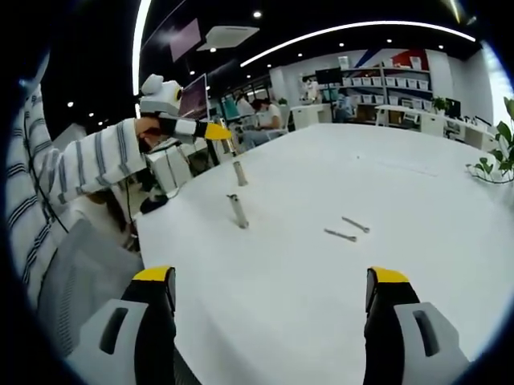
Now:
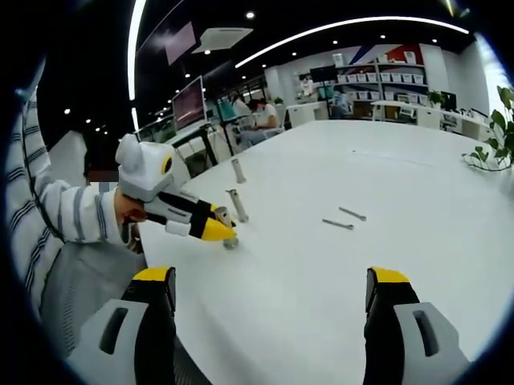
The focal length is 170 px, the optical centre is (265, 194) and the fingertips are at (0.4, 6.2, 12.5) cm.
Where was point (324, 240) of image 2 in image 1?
[326, 251]
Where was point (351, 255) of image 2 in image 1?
[353, 266]
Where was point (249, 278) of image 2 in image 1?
[248, 285]
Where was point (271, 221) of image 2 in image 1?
[272, 228]
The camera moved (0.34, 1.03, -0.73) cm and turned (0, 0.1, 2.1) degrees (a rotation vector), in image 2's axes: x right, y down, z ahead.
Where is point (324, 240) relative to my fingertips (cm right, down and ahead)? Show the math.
Match in image 1: (326, 251)
Lens distortion: small
With the camera's turn undone = (326, 251) rotated by (0, -0.1, -2.1) degrees = (328, 249)
Parallax in y = 249 − 240 = 9 px, too small to triangulate
Estimated depth ≈ 22.0 cm
Right of the camera ≈ 8.2 cm
Down from the camera ≈ 6.5 cm
From the fingertips = (right, down, depth) − fingertips = (8.2, 6.5, 22.0) − (0.4, 6.2, 12.5) = (7.8, 0.3, 9.5) cm
Between the fingers? no
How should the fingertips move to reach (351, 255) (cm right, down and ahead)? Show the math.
Match in image 1: (353, 266)
Lens distortion: too large to triangulate
Estimated depth ≈ 18.6 cm
Right of the camera ≈ 10.9 cm
Down from the camera ≈ 7.8 cm
From the fingertips = (right, down, depth) − fingertips = (10.9, 7.8, 18.6) − (0.4, 6.2, 12.5) = (10.5, 1.6, 6.1) cm
Between the fingers? no
